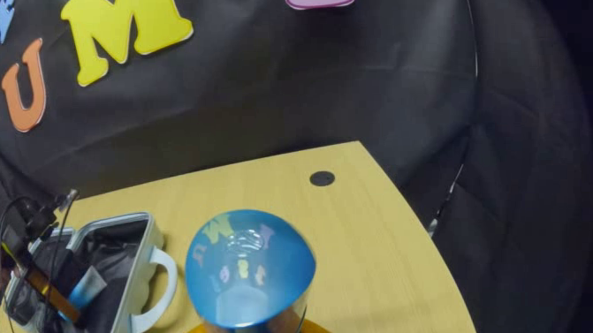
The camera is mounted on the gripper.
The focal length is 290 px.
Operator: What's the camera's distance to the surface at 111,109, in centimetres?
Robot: 66.4 cm
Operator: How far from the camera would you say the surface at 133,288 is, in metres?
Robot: 0.360 m
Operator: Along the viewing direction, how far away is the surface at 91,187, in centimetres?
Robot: 78.3 cm
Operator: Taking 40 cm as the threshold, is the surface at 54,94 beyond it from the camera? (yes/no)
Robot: yes
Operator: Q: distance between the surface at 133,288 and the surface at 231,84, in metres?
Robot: 0.558 m
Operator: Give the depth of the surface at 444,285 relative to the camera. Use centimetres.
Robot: 37.7 cm
